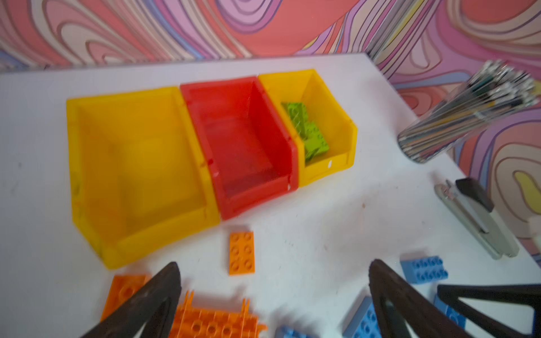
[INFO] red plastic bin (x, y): [243, 140]
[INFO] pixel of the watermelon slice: Not in frame
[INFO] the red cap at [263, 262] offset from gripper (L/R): Can't see any red cap
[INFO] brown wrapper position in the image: Can't see any brown wrapper
